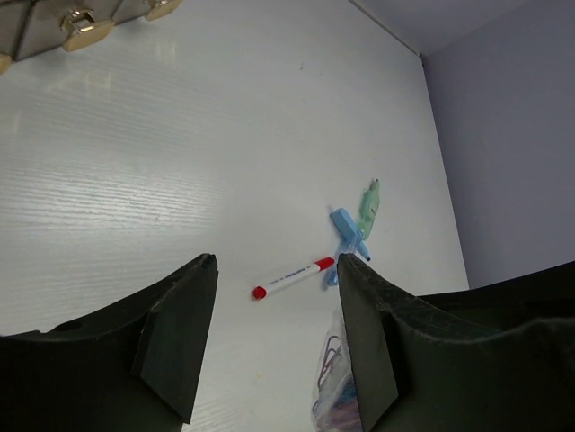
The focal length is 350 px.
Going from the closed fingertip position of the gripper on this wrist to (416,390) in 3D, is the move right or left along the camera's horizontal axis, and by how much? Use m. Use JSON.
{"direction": "right", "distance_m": 0.028}

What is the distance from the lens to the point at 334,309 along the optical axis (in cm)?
41.7

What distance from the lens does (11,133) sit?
22.6cm

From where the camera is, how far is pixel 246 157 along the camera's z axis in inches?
14.52

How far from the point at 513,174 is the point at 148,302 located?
2.740 feet

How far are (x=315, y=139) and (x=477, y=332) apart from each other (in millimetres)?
416

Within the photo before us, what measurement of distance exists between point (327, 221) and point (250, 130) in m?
0.147

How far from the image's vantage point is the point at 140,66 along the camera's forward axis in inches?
11.92

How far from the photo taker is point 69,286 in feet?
0.760

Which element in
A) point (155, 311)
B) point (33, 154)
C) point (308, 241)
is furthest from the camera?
point (308, 241)

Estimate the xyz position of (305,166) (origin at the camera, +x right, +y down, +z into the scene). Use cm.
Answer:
(2.0, -6.8, 43.6)

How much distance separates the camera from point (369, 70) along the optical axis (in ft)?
2.031

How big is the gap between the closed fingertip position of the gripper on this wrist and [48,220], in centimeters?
17.5

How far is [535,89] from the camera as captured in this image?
2.350 ft

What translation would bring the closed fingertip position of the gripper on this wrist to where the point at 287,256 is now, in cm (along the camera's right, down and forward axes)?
(0.3, 2.1, 23.0)

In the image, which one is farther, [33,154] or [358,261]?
[33,154]

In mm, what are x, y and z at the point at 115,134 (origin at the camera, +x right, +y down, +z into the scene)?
(-137, -68, 275)

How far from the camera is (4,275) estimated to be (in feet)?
0.685

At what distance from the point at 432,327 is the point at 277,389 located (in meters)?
0.299

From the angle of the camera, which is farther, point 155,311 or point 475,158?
point 475,158

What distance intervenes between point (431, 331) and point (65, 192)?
25.6 cm

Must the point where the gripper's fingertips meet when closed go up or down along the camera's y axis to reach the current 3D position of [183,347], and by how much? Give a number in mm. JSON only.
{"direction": "down", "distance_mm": 21}

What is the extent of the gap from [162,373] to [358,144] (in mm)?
492

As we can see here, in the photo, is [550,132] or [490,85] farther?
[490,85]

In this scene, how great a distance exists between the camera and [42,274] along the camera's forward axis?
222 millimetres

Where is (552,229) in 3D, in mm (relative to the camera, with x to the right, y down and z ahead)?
(519, 17, 689)

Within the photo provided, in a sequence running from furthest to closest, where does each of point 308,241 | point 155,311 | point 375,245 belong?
1. point 375,245
2. point 308,241
3. point 155,311
